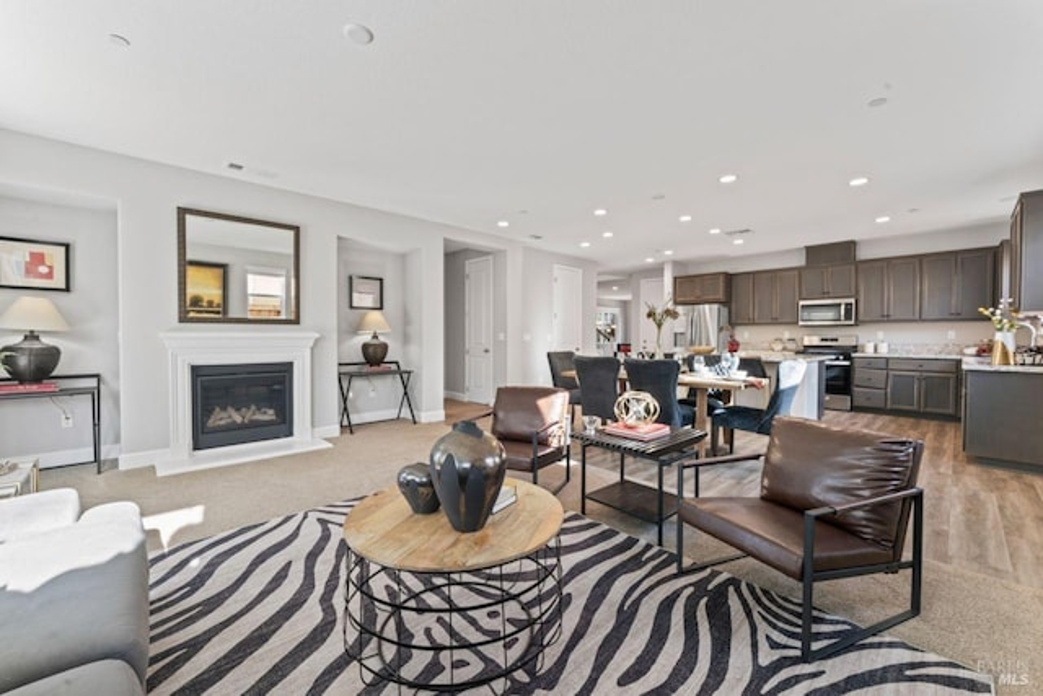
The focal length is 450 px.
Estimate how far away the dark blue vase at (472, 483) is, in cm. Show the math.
Opposite edges: (467, 420), (467, 533)
Actual size ≈ 40.2 cm
Apparent size = 533 - 420 = 113 px
Distance from the camera = focal length × actual size / apparent size = 450 × 40.2 / 113 = 160.1 cm
